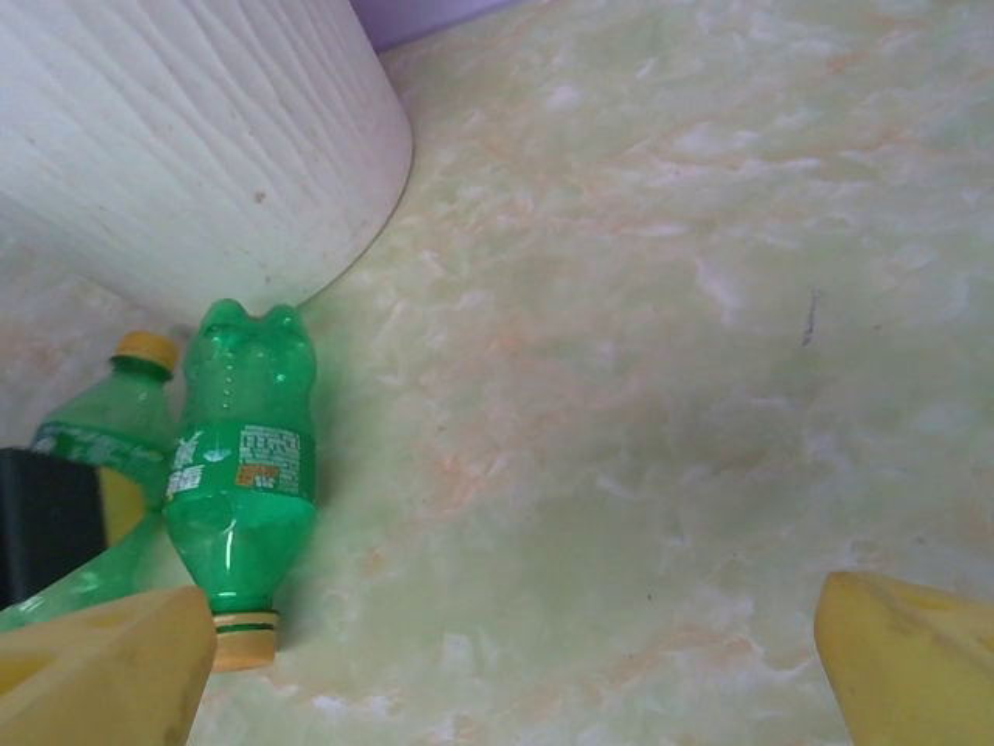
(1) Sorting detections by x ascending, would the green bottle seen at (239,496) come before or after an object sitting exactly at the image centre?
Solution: Before
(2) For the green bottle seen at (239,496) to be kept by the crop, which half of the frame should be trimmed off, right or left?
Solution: Right
